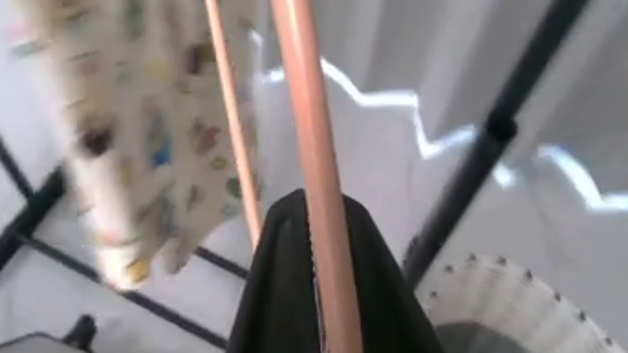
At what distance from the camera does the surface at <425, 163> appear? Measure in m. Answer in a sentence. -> The camera depth at the surface at <425, 163> is 1.38 m.
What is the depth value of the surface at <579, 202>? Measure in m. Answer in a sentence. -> The range from the camera to the surface at <579, 202> is 1.36 m.
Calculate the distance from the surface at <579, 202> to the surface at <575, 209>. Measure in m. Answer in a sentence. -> The surface at <575, 209> lies at a distance from the surface at <579, 202> of about 0.02 m.
